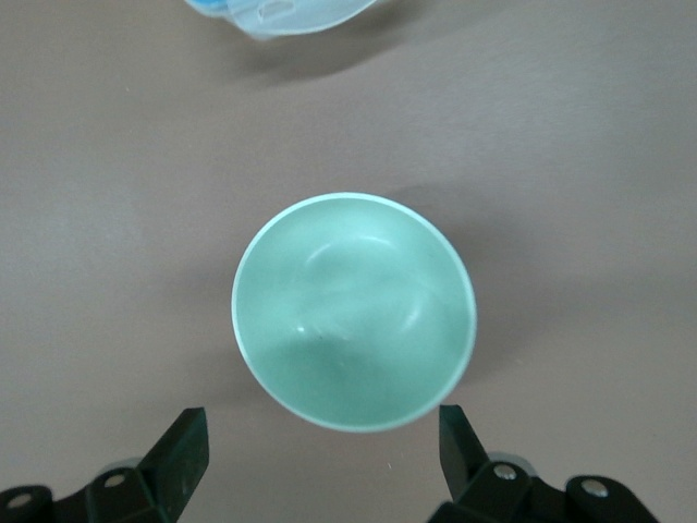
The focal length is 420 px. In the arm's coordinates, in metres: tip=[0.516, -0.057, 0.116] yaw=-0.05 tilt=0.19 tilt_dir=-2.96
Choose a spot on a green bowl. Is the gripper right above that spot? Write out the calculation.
Green bowl: pixel (354, 311)
Spot straight below the gripper: (367, 325)
Gap right in the picture ≈ -0.007 m
Gap up in the picture ≈ 0.010 m
Picture right, in the arm's axes = (cos(yaw), sin(yaw)) = (cos(-0.05), sin(-0.05)) = (0.999, -0.050)
Picture up, in the arm's axes = (-sin(yaw), cos(yaw)) = (0.050, 0.999)
Move = gap right × picture right + gap up × picture up = -0.007 × (0.999, -0.050) + 0.010 × (0.050, 0.999) = (-0.006, 0.010) m
New position = tip + move = (0.516, -0.057) + (-0.006, 0.010) = (0.510, -0.047) m
Distance to move = √((-0.006)² + 0.010²) = 0.012 m
Lined up (within 0.02 m)? 0.012 < 0.02, so yes
